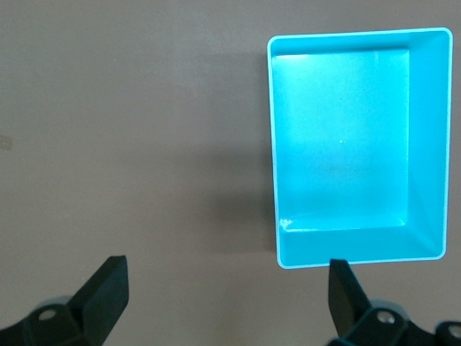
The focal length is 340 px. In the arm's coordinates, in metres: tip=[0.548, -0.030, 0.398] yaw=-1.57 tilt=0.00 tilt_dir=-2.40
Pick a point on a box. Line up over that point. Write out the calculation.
Box: at (429, 141)
Going straight down, the gripper lands at: (244, 150)
Offset right in the image ≈ 0.274 m
Offset up in the image ≈ 0.017 m
Image right, in the arm's axes = (cos(yaw), sin(yaw)) = (cos(-1.57), sin(-1.57)) = (0.001, -1.000)
Image up, in the arm's axes = (-sin(yaw), cos(yaw)) = (1.000, 0.001)
Move = offset right × image right + offset up × image up = 0.274 × (0.001, -1.000) + 0.017 × (1.000, 0.001) = (0.017, -0.274) m
Goal = tip + move = (0.548, -0.030) + (0.017, -0.274) = (0.565, -0.304) m
Distance to move = √(0.017² + (-0.274)²) = 0.275 m
Lined up already (within 0.02 m)? 0.275 ≥ 0.02, so no
